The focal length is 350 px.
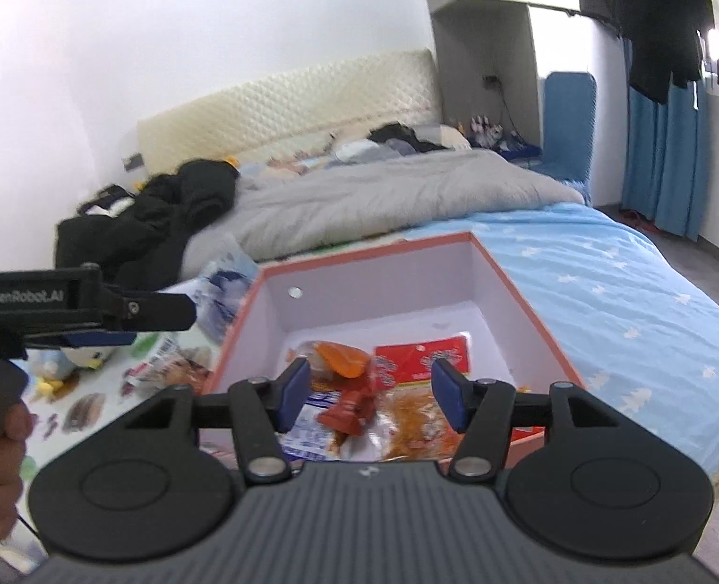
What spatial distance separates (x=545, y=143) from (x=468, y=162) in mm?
914

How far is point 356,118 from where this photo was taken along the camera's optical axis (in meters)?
1.787

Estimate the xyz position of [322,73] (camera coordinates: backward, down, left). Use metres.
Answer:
(-1.660, -1.205, 0.211)

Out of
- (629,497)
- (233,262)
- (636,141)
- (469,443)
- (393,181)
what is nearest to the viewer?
(629,497)

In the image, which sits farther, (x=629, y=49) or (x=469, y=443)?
(x=629, y=49)

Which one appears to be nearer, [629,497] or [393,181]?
[629,497]

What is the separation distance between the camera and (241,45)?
156.6cm

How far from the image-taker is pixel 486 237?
0.682 m

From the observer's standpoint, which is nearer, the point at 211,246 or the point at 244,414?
the point at 244,414

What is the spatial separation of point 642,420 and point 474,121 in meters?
2.004

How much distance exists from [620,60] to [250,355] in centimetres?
236.2

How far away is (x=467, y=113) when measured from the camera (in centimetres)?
182.7

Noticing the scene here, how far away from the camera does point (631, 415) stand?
271 mm

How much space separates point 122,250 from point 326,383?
2.115 ft

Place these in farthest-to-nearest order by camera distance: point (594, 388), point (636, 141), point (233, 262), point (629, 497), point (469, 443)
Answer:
point (636, 141) → point (233, 262) → point (594, 388) → point (469, 443) → point (629, 497)

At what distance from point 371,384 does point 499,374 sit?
0.498ft

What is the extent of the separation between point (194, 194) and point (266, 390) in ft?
2.747

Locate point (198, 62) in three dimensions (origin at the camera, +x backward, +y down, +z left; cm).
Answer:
(-157.6, -133.5, 96.3)

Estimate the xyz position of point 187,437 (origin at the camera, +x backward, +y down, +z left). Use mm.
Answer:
(-65, 32, 38)

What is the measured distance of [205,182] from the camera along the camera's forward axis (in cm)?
81.8

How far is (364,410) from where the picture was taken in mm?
350

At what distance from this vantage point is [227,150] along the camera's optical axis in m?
1.786

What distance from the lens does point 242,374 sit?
1.187 feet
